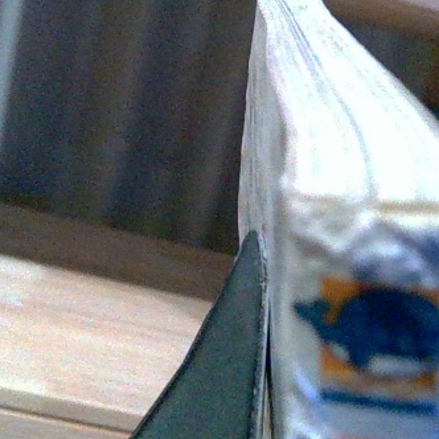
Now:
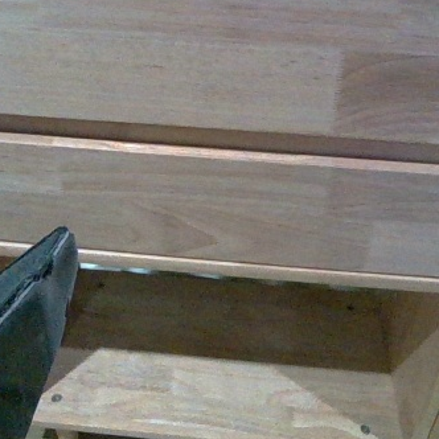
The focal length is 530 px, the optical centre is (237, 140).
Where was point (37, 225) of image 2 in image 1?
out of view
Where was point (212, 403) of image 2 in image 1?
out of view
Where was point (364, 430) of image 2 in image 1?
out of view
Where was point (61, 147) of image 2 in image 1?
out of view
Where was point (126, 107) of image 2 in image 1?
out of view
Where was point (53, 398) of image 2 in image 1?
out of view
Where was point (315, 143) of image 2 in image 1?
out of view
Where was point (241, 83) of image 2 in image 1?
out of view
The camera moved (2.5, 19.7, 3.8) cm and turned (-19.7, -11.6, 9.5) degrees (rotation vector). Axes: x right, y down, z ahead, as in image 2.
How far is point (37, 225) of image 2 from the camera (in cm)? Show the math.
In image 1: out of view, so can't triangulate
Depth ≈ 54.9 cm
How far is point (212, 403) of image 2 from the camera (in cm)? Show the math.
In image 1: out of view, so can't triangulate
Depth ≈ 78.8 cm
